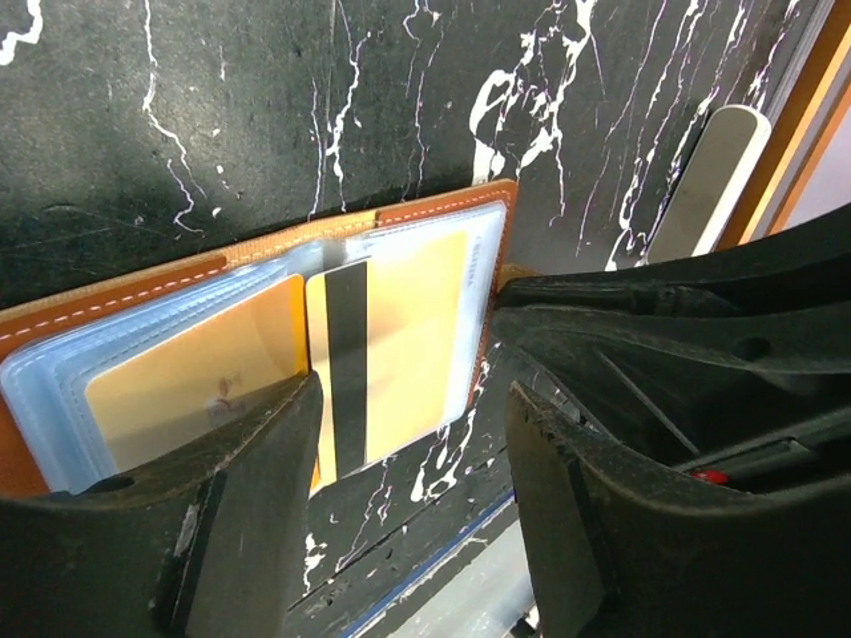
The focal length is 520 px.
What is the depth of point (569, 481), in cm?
8.4
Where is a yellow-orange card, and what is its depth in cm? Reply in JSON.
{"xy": [200, 379], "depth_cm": 11.7}
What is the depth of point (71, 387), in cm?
9.6
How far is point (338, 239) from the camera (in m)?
0.133
